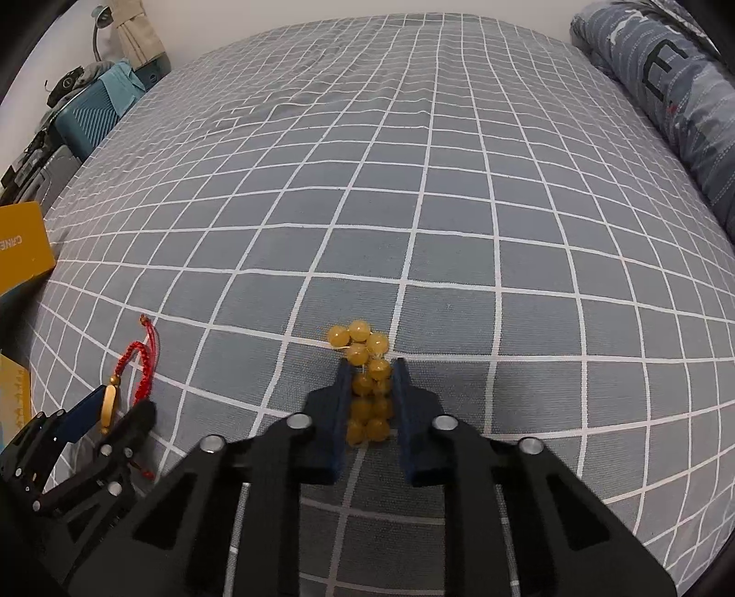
- how far apart the point at column 525, row 416 and the point at column 304, row 311
1: 0.196 m 2: 0.115 m
- 2
- Please determine whether the point at column 306, row 85 is closer to the camera than the point at column 371, row 498.
1: No 2: Yes
- 1
- Please estimate how far the point at column 306, row 85 lies from the point at column 221, row 239.
1: 0.175 m 2: 0.324 m
- 2
- What's the depth of the point at column 221, row 239 in this frame?
1: 0.174 m 2: 0.079 m
- 1
